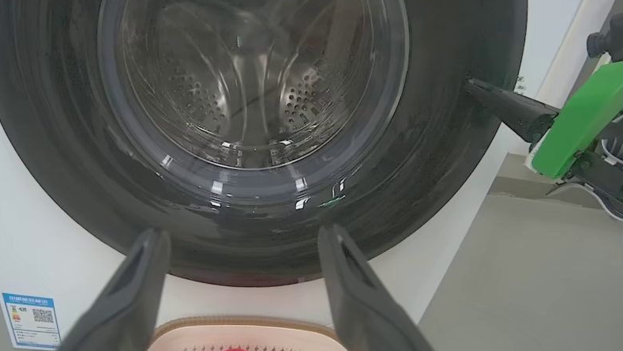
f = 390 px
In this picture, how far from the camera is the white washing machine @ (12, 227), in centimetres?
41 cm
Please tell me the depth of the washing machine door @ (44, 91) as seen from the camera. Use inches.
13 in
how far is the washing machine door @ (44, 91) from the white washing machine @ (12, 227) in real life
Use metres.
0.20 m
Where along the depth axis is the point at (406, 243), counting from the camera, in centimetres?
51 cm
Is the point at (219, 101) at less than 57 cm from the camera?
yes
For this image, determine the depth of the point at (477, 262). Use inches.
42 in
